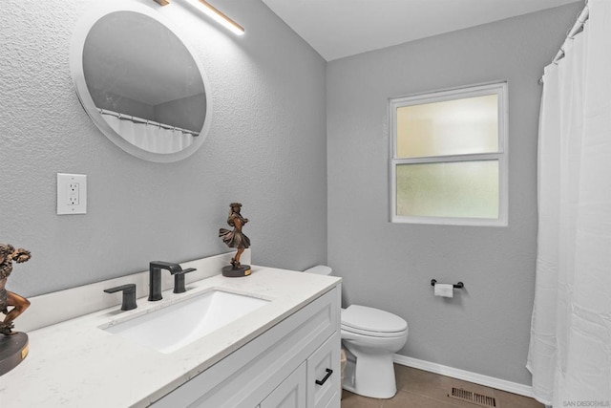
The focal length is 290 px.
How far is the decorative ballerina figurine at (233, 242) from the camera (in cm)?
137.5
